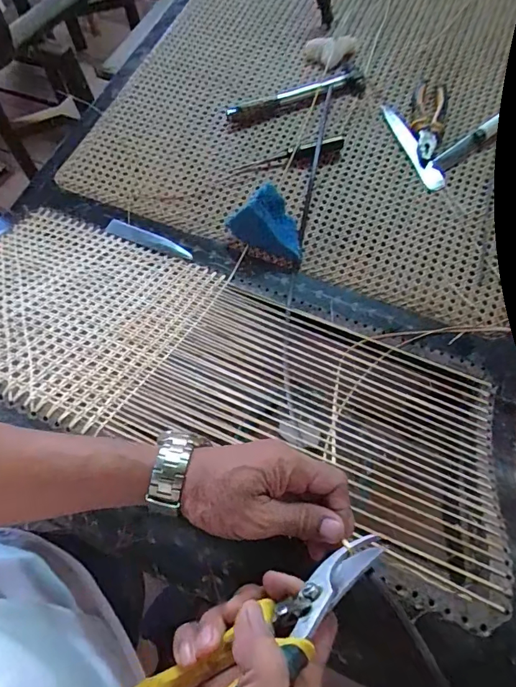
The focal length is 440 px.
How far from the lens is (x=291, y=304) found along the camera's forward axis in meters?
0.587

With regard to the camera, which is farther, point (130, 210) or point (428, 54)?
point (428, 54)

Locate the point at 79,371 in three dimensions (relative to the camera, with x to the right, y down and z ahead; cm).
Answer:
(-18.0, 2.8, 44.5)

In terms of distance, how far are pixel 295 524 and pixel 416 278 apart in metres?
0.406

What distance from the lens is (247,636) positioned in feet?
0.745

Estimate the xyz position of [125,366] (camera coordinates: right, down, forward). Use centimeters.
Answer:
(-13.8, 2.4, 46.2)

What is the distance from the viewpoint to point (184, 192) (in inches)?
26.44

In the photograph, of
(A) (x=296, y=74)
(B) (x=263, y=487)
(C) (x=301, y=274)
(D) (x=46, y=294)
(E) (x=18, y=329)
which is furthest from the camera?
(A) (x=296, y=74)

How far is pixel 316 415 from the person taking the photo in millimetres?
465

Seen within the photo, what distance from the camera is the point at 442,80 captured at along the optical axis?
72.2cm

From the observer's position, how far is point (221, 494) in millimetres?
306

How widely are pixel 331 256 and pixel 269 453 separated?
370mm

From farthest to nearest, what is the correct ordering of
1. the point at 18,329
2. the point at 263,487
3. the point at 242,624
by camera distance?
the point at 18,329 → the point at 263,487 → the point at 242,624

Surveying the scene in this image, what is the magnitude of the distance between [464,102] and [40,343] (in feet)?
2.346

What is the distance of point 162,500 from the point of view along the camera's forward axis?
310mm

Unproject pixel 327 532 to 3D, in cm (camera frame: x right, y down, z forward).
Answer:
(4.9, 13.3, 31.2)

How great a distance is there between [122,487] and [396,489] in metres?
0.244

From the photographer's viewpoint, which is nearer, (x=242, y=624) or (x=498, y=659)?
(x=242, y=624)

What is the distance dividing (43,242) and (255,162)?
0.335 m

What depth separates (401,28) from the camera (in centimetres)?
79.5

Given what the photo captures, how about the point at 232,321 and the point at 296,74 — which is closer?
the point at 232,321

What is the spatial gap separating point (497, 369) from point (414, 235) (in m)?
0.214

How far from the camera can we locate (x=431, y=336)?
566mm
